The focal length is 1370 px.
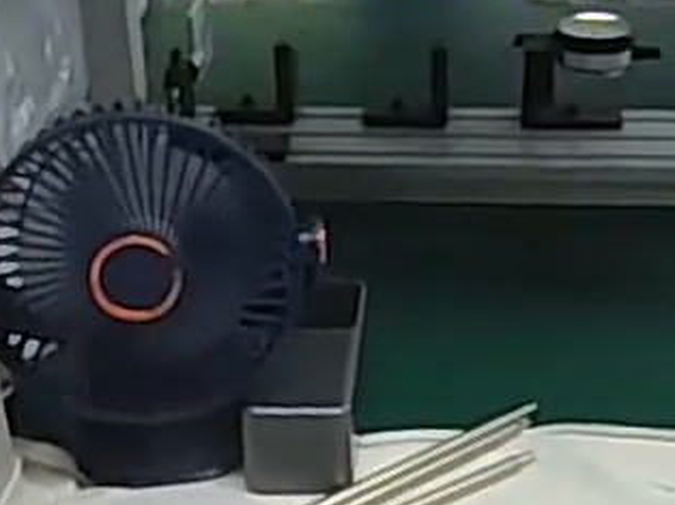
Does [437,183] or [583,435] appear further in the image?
[437,183]

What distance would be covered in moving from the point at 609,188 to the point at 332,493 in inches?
14.38

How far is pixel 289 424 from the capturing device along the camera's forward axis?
2.166 feet

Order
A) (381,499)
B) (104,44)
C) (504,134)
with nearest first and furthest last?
(381,499) < (104,44) < (504,134)

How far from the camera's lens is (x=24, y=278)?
2.183ft

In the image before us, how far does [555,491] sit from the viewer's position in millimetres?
668

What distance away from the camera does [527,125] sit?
98.8 centimetres

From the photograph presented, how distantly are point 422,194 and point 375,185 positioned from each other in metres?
0.034

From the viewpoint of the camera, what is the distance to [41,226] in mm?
657

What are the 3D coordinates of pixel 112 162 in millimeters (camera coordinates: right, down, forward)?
(-106, -43, 656)

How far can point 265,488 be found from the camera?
67.8 cm

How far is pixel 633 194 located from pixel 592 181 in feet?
0.101

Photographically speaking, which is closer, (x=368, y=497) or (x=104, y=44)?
(x=368, y=497)

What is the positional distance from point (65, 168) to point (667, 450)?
331mm

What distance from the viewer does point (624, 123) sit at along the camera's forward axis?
3.222 feet

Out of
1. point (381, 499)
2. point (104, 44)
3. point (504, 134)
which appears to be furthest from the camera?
point (504, 134)

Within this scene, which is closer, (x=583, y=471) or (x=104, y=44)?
(x=583, y=471)

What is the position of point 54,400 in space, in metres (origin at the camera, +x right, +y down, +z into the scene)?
(-0.148, 0.077, 0.730)

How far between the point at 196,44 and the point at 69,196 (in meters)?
0.362

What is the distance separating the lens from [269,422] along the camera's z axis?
662 mm

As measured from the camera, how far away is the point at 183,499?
0.679 metres

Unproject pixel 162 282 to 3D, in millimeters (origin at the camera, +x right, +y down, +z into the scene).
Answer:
(-79, 13, 624)

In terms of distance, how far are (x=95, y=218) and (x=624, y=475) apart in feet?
0.947
